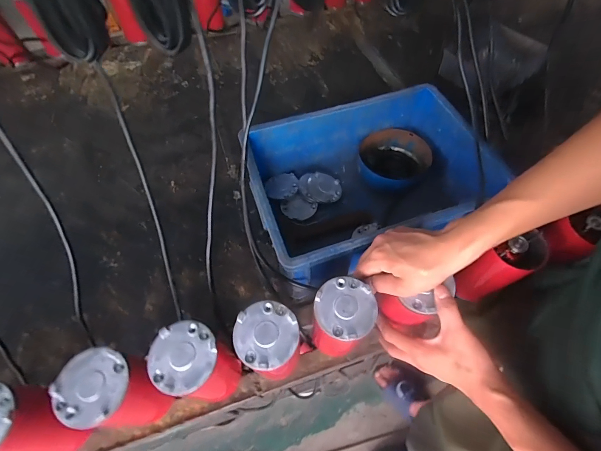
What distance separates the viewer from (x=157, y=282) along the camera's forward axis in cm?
59.5

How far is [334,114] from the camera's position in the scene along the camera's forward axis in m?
0.619

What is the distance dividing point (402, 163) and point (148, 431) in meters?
0.672

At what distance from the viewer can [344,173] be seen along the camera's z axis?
2.351 ft

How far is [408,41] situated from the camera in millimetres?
1032

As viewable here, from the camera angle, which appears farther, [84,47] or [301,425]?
[301,425]

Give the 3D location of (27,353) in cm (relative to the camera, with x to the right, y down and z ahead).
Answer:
(-44.8, 21.0, 53.8)

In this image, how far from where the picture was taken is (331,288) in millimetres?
399

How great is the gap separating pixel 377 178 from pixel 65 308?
615 mm

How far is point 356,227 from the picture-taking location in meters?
0.635

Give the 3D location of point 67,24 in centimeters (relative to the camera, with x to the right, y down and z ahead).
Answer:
(-25.7, -22.3, 35.6)

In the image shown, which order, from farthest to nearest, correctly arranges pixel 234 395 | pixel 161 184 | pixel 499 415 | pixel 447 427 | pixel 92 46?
pixel 161 184 → pixel 447 427 → pixel 234 395 → pixel 92 46 → pixel 499 415

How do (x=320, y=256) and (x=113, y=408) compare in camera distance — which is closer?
(x=113, y=408)

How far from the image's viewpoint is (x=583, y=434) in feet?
1.033

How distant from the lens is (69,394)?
0.347m

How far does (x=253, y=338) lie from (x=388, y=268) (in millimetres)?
177

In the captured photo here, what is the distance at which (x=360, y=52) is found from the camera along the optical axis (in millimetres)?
998

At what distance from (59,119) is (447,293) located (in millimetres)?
999

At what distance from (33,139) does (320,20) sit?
92.2 cm

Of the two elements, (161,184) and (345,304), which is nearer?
(345,304)

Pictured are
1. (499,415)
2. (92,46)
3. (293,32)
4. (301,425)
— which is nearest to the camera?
(499,415)

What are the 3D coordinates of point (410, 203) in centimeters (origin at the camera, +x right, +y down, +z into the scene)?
(22.8, -4.5, 66.5)

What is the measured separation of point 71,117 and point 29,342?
0.590m
